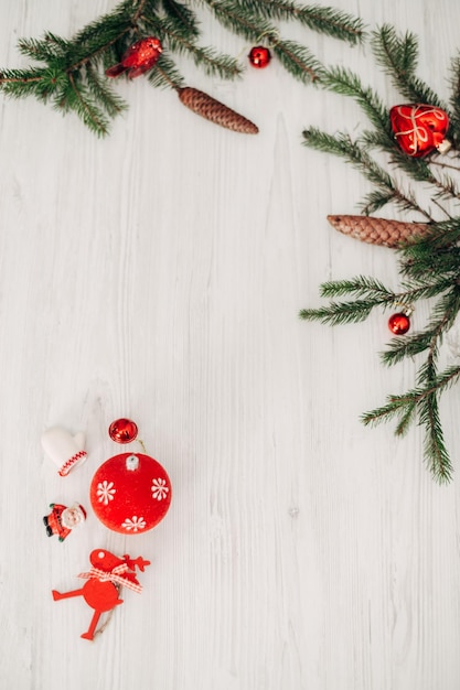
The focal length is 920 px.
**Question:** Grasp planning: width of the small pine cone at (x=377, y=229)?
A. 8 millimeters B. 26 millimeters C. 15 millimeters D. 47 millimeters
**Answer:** B.

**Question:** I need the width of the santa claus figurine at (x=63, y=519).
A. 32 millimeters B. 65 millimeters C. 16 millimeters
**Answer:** A.

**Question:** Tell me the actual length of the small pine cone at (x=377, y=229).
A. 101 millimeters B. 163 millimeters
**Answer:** A.

